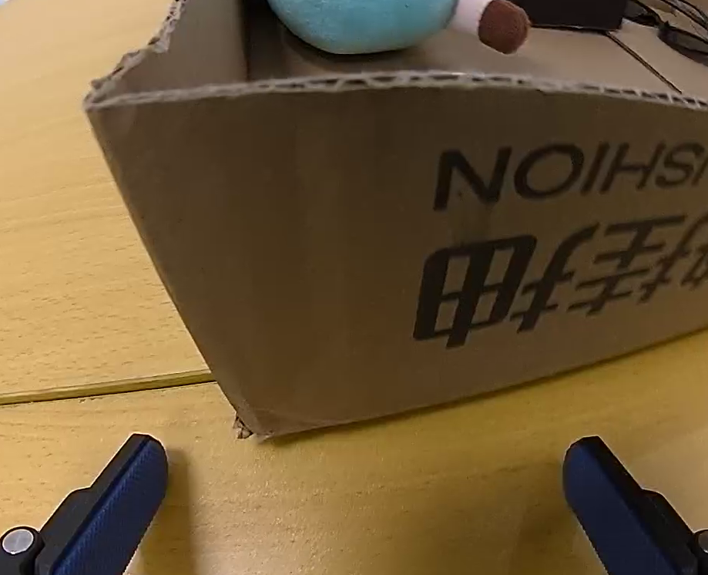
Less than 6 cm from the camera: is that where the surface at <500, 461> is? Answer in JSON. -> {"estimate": false}
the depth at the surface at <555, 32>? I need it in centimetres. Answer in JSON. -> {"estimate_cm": 23.7}
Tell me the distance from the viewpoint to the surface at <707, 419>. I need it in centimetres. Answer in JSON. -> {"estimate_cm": 11.9}
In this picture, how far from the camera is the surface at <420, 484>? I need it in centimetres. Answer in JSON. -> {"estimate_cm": 11.4}
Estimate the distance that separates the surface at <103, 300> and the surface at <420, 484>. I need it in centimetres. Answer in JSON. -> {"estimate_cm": 11.8}
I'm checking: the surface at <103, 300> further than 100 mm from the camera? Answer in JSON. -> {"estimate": true}
